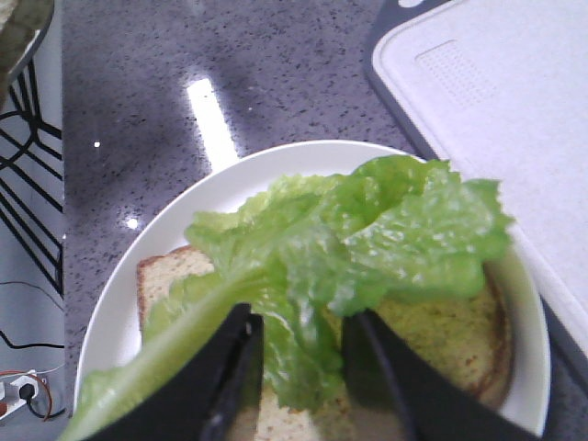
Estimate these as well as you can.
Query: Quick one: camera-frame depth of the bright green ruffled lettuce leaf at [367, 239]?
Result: 12.5 cm
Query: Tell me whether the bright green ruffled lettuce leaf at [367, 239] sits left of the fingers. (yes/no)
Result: no
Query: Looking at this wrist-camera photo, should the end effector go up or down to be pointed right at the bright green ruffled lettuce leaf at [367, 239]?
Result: up
